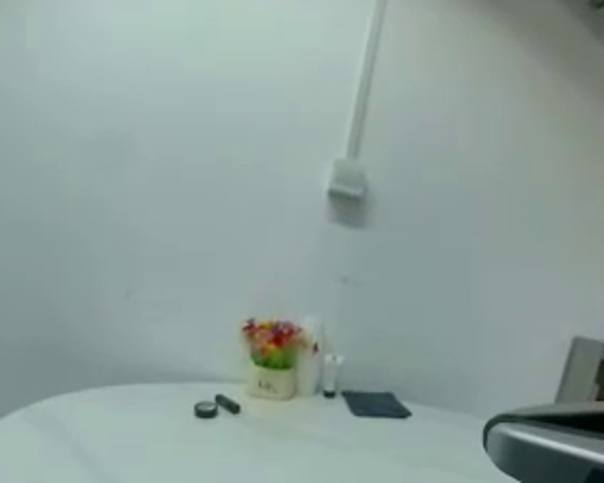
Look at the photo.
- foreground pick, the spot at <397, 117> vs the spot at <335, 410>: The spot at <335, 410>
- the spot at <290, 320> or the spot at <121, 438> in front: The spot at <121, 438>
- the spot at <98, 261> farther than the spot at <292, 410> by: 0.13 m
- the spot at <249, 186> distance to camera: 0.86 m
